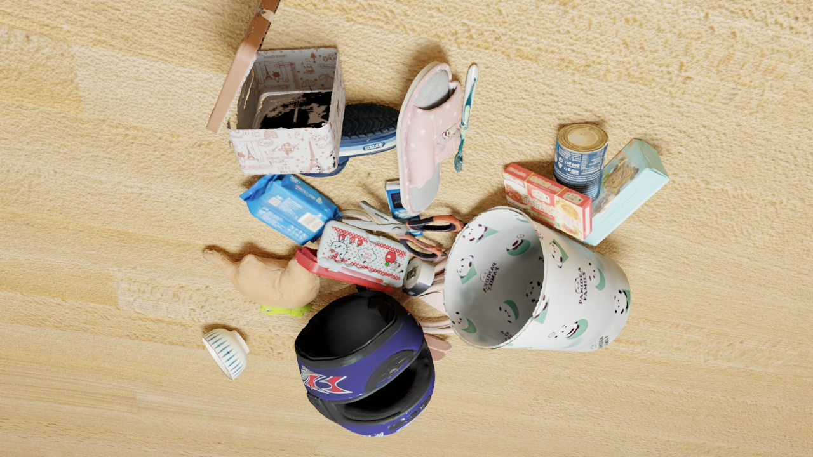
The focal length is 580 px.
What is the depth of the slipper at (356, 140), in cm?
85.9
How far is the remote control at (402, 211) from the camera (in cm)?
100.3
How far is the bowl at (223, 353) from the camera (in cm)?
127.3
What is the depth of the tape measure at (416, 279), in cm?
109.2
